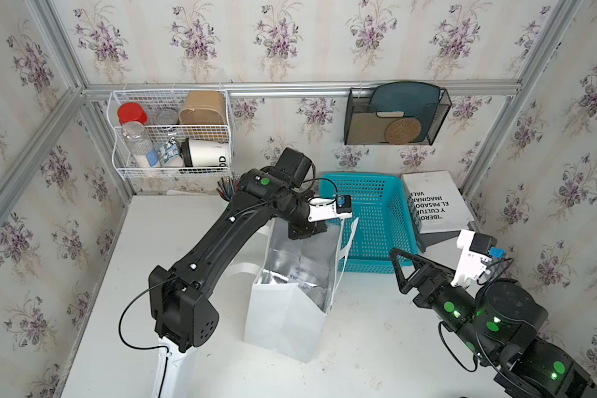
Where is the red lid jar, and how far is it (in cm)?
(128, 111), 94.0 cm
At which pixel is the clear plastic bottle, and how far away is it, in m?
(138, 146), 0.933 m
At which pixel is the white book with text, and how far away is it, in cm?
(439, 204), 108.7 cm
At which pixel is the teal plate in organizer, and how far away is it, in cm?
(408, 100), 94.5 cm
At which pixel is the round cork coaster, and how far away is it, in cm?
(398, 131), 99.3 cm
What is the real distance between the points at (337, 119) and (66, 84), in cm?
74.2
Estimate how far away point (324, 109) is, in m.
1.054
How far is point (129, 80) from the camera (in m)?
0.972
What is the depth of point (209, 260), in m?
0.533
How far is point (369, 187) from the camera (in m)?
1.162
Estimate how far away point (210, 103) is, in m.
0.911
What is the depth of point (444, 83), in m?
0.974
